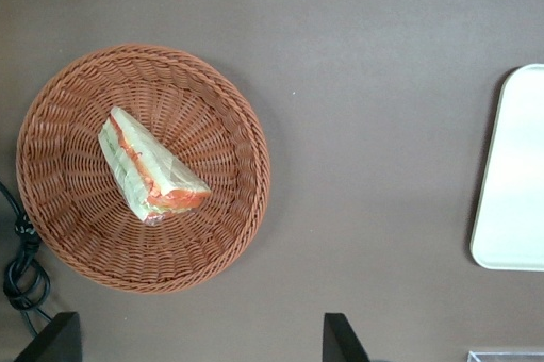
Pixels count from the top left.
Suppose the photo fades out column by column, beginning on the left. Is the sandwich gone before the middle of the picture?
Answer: yes
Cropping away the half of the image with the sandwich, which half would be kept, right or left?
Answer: right
